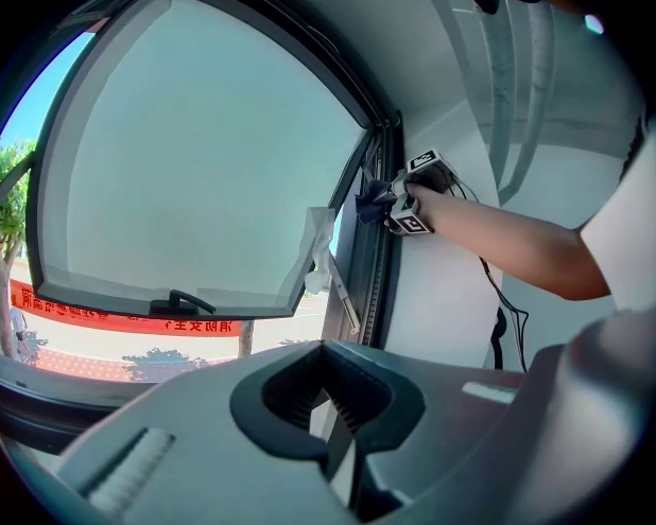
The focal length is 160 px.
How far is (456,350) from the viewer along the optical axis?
0.927ft

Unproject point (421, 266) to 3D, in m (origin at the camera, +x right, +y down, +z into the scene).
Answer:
(0.243, 0.011, 0.381)

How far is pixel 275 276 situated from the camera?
19.97 inches

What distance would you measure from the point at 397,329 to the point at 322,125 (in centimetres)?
63.6

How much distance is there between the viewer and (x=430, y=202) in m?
0.239

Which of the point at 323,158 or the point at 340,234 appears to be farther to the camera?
the point at 340,234

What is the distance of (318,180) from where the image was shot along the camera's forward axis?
1.594 feet

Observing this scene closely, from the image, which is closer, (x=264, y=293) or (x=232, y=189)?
(x=232, y=189)

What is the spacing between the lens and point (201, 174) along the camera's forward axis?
26.8 centimetres

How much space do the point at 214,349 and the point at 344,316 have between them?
3.545 meters

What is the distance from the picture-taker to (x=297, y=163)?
0.415 metres

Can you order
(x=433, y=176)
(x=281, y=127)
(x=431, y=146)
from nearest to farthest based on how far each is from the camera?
(x=433, y=176) < (x=281, y=127) < (x=431, y=146)

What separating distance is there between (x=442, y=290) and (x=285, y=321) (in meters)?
2.746

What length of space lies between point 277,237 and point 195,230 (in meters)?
0.222

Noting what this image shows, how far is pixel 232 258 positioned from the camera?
15.39 inches

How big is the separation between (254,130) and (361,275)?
47.6 centimetres

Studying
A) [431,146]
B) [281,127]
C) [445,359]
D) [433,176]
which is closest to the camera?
[433,176]

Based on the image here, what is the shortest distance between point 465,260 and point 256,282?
1.865 feet

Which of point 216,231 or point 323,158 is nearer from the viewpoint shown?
point 216,231

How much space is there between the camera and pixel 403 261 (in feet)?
1.366

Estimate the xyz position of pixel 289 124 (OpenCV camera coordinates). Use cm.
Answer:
(-10.2, -37.3, 34.7)

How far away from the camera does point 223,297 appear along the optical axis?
0.401 meters

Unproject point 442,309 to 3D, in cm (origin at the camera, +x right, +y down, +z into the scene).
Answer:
(27.2, 11.0, 32.8)
